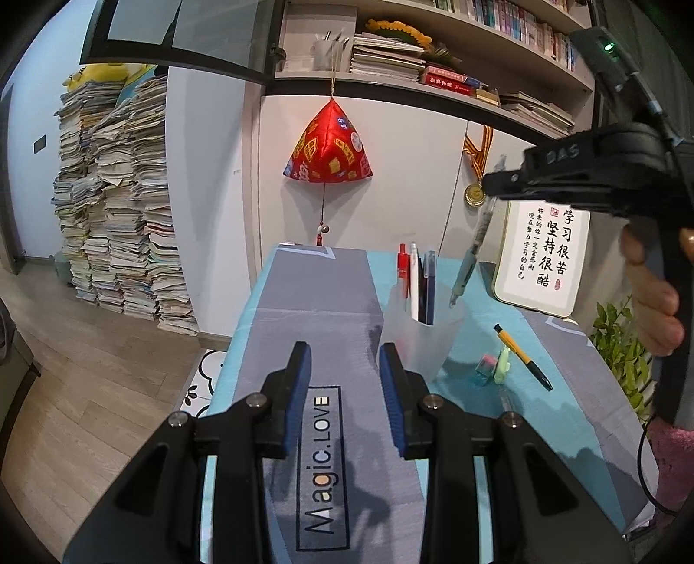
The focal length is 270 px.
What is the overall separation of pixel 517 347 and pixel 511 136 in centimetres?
58.9

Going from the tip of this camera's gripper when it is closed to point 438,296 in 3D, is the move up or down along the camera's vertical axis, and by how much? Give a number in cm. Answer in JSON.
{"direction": "up", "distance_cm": 2.2}

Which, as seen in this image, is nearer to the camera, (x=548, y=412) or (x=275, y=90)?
(x=548, y=412)

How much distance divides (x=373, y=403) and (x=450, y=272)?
0.318m

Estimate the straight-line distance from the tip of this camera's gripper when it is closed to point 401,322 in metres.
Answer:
0.104

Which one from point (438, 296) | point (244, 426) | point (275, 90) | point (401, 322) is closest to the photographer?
point (244, 426)

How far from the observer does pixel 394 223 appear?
70.2cm

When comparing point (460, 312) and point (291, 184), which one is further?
point (291, 184)

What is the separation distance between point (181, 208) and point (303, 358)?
2.279ft

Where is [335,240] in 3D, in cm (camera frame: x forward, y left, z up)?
(73.1, 3.7, 11.8)

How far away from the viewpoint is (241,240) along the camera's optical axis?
65.9 cm

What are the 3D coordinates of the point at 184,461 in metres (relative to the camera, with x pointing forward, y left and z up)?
(0.049, 0.044, -0.047)

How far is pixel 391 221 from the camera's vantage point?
2.293ft

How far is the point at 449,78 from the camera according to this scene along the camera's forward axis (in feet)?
1.612

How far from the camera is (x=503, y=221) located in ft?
2.240

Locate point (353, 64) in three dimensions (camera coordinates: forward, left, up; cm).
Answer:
(51.7, -1.1, 56.7)

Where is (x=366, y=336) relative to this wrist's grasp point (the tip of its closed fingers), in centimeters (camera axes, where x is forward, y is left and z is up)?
(19.1, -2.2, -3.1)

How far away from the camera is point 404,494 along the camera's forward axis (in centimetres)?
16.2

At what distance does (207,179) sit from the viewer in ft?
1.838

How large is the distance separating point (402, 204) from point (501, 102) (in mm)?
580

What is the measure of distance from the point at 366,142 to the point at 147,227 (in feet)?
2.543

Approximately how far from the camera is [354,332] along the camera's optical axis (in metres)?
0.323

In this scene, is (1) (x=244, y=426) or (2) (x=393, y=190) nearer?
(1) (x=244, y=426)

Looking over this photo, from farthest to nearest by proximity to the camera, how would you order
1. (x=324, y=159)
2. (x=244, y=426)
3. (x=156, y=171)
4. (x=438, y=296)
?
(x=156, y=171) > (x=324, y=159) > (x=438, y=296) > (x=244, y=426)

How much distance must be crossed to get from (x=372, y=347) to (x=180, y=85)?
71.8 cm

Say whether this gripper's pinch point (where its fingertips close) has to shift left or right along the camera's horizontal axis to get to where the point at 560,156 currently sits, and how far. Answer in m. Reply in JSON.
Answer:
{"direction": "right", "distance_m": 0.098}

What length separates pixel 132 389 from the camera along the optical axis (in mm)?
653
